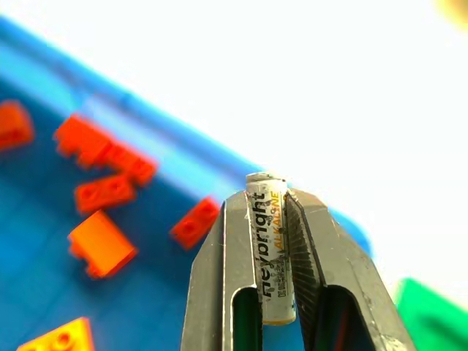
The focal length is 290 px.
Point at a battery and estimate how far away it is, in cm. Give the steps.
Location: (268, 248)
Opposite edges: (266, 173), (275, 324)
Size in the image = sqrt((275 - 266)^2 + (324 - 173)^2) = 151 px
Real size ≈ 4.9 cm
Depth = focal length * real size / size in the image = 290 * 4.9 / 151 = 9.4 cm
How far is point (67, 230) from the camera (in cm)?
16.4
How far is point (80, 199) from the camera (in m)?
0.167
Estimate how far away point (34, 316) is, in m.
0.144
